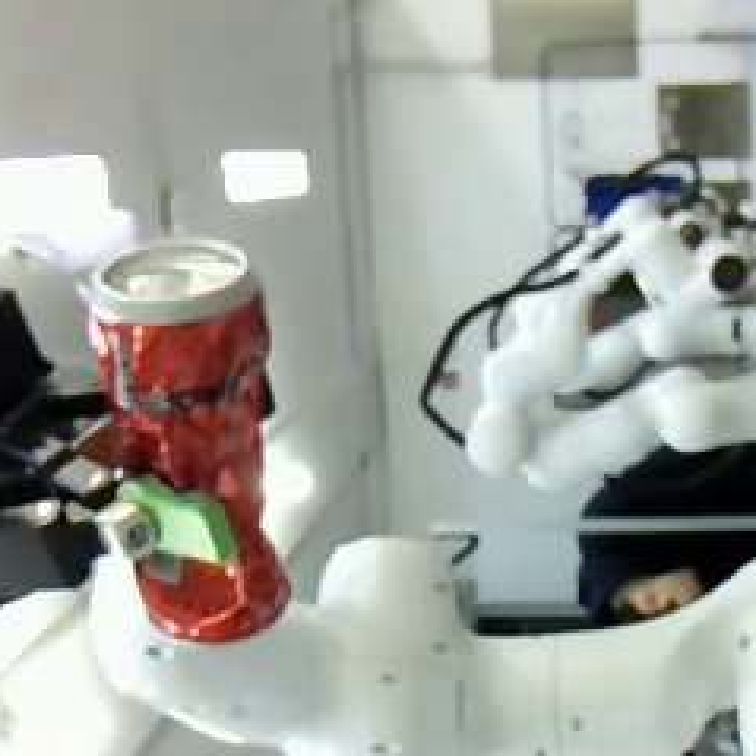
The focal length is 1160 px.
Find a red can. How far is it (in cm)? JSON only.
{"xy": [178, 311], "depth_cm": 31.8}
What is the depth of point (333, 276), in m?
5.01
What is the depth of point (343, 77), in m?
5.12
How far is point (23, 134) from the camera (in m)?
2.63
